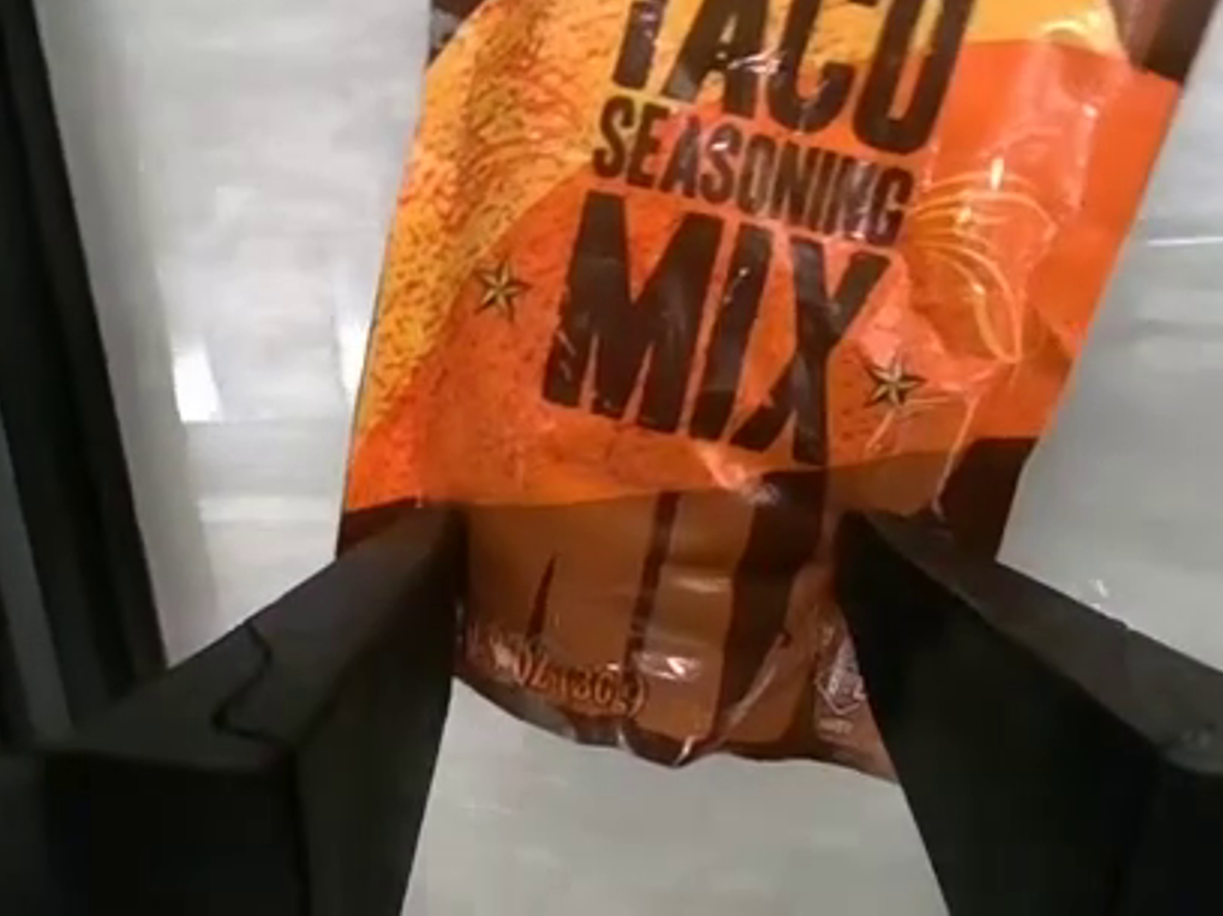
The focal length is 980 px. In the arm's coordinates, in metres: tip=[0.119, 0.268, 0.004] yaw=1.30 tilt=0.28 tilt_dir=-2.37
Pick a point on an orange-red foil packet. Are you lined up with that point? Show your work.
Orange-red foil packet: at (815, 55)
Where the gripper would land: (667, 553)
Offset right in the image ≈ 0.013 m
Offset up in the image ≈ 0.053 m
Image right, in the arm's axes = (cos(yaw), sin(yaw)) = (cos(1.30), sin(1.30)) = (0.267, 0.964)
Image up, in the arm's axes = (-sin(yaw), cos(yaw)) = (-0.964, 0.267)
Move = offset right × image right + offset up × image up = 0.013 × (0.267, 0.964) + 0.053 × (-0.964, 0.267) = (-0.048, 0.027) m
Target = tip + move = (0.119, 0.268) + (-0.048, 0.027) = (0.071, 0.295) m
Distance to move = √((-0.048)² + 0.027²) = 0.055 m
Lined up (within 0.02 m)? 0.055 ≥ 0.02, so no
